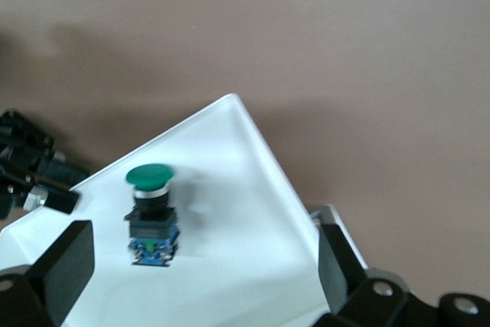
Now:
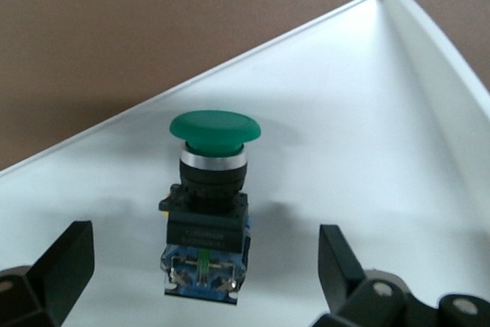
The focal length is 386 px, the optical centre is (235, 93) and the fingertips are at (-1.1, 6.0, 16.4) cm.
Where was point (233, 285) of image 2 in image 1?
[166, 257]
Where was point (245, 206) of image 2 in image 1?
[171, 213]
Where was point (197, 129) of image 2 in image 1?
[139, 178]
